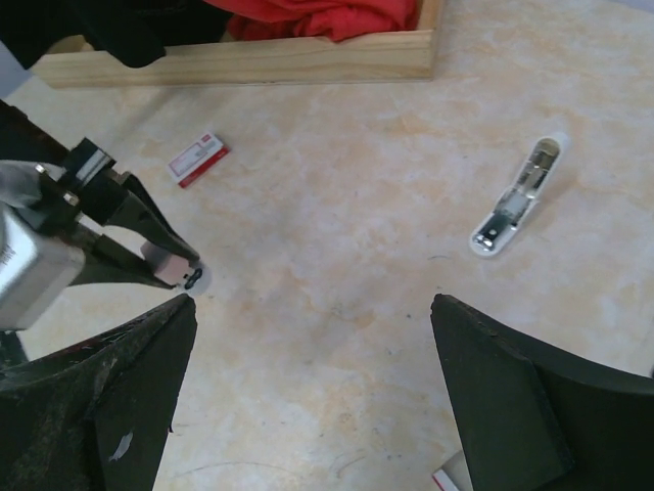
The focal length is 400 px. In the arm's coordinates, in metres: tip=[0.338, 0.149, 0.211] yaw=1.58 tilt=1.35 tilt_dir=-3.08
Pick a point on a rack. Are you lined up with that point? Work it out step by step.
Rack: at (257, 60)
Spot straight below the gripper: (371, 382)
Error right in the picture: about -0.112 m
Error up in the picture: about 0.352 m
Picture right, in the arm's axes = (cos(yaw), sin(yaw)) = (cos(1.58), sin(1.58)) = (-0.009, 1.000)
Picture up, in the arm's axes = (-sin(yaw), cos(yaw)) = (-1.000, -0.009)
Move = error right * picture right + error up * picture up = -0.112 * (-0.009, 1.000) + 0.352 * (-1.000, -0.009) = (-0.351, -0.115) m
New position = tip + move = (0.338, 0.149) + (-0.351, -0.115) = (-0.013, 0.034) m
Length of the move = sqrt((-0.351)^2 + (-0.115)^2) = 0.369 m
Lined up (within 0.02 m)? 0.369 >= 0.02, so no
